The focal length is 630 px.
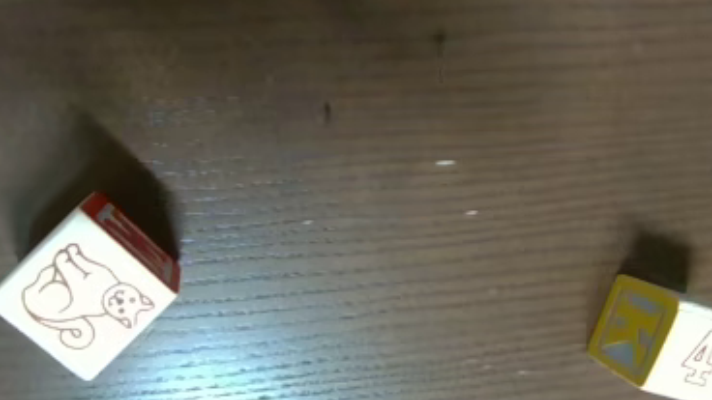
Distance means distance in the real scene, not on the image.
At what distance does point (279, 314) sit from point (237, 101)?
61 mm

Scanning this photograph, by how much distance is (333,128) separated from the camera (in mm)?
178

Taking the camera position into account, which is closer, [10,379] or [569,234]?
[10,379]

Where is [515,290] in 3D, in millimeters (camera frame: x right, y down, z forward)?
(51, 29, 199)

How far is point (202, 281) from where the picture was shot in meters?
0.175

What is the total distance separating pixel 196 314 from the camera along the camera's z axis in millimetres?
176

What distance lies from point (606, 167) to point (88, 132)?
15.3cm

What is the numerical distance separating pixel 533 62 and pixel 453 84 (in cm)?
2.5

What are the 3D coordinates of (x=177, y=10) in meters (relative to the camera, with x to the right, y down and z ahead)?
(-0.046, -0.048, 0.164)

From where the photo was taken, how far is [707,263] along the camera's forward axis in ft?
0.707

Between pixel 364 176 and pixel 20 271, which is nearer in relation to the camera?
pixel 20 271

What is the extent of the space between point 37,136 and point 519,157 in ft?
0.441

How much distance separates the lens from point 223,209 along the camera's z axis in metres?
0.174

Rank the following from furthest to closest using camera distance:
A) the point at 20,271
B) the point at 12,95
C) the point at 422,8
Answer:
1. the point at 422,8
2. the point at 12,95
3. the point at 20,271

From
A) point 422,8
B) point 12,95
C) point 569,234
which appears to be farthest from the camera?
point 569,234

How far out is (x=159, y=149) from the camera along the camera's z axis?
0.167 metres

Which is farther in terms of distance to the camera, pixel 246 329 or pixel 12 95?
pixel 246 329

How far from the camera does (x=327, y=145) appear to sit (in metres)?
0.178

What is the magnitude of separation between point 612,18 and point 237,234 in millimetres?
128

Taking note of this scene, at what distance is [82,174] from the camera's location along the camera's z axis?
0.164m

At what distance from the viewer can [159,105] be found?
0.166 m

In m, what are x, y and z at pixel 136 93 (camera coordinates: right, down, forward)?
(-0.057, -0.027, 0.164)

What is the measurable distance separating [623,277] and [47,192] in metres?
0.175
